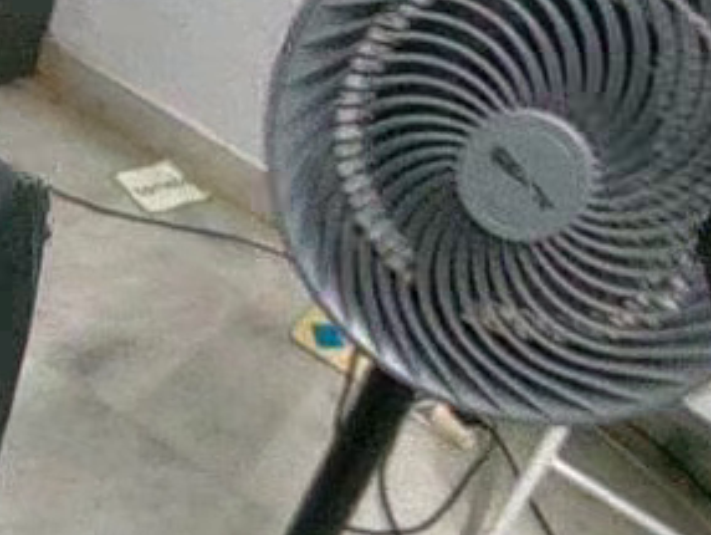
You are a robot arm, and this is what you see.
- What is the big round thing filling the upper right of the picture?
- A fan
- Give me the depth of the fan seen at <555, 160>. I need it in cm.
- about 45.5cm
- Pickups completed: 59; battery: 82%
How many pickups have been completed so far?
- 59 pickups
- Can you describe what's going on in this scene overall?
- A grey fan with a swirling grille and a black pole stands in a room, close to a pale wall. Dark cables run across the grey floor, where a whitish square with dark markings and a yellowish piece with a blue patch are lying. Part of a white frame shows at the lower right, and dark objects sit at the left edge.
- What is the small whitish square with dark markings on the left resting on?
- The grey floor
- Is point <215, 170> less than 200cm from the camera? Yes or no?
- yes
